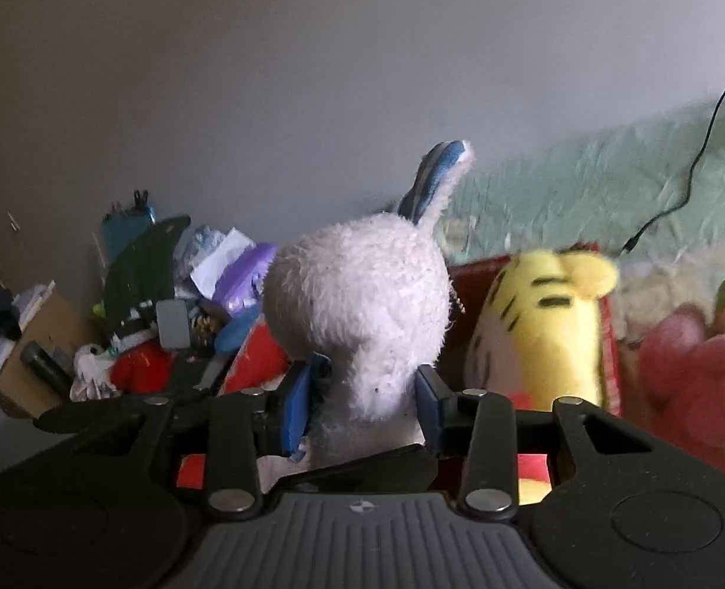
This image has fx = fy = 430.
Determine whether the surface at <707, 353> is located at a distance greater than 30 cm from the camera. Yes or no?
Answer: no
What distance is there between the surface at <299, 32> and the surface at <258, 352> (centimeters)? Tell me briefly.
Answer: Roughly 49.3 cm.
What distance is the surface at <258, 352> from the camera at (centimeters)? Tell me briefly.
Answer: Somewhere near 37.5 cm.
